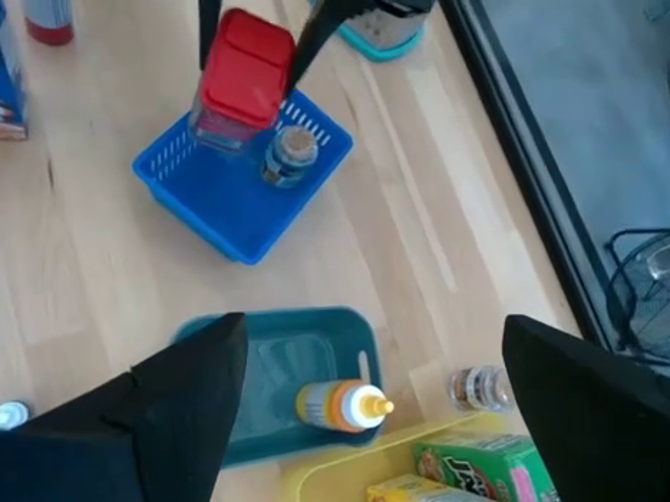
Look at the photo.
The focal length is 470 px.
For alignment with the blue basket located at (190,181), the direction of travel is left.
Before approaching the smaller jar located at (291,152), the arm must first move 48 millimetres to the left and 1 millimetre up.
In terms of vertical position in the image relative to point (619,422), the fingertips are further up.
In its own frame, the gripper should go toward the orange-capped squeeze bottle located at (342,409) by 7 millimetres to the left and 148 millimetres down.
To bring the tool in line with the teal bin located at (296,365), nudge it left.
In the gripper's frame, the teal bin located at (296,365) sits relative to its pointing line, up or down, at 166 millimetres down.
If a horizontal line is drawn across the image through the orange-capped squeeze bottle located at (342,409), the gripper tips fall above it.
